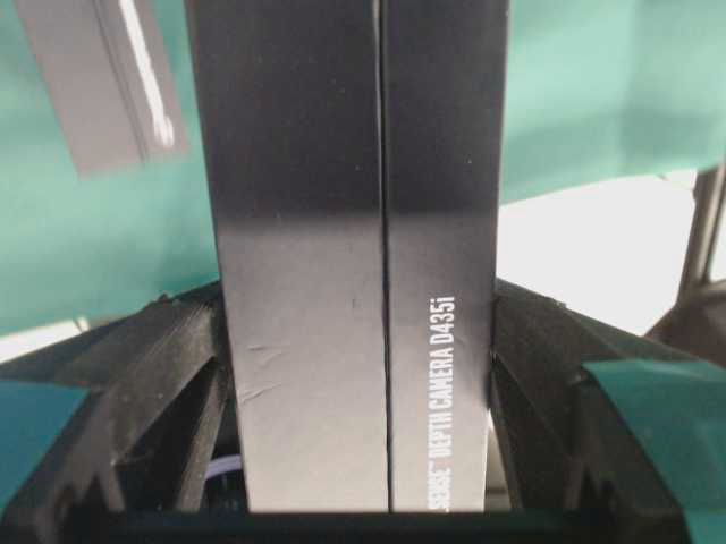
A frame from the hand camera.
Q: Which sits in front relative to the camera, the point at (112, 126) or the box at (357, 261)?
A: The box at (357, 261), I think.
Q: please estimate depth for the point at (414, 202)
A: Estimated at 13.4 centimetres.
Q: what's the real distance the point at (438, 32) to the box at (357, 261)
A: Roughly 4.4 centimetres in a straight line.
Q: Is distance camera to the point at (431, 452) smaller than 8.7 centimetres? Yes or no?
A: No.
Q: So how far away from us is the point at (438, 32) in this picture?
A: Roughly 12.2 centimetres.
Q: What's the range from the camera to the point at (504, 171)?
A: Approximately 54.0 centimetres.
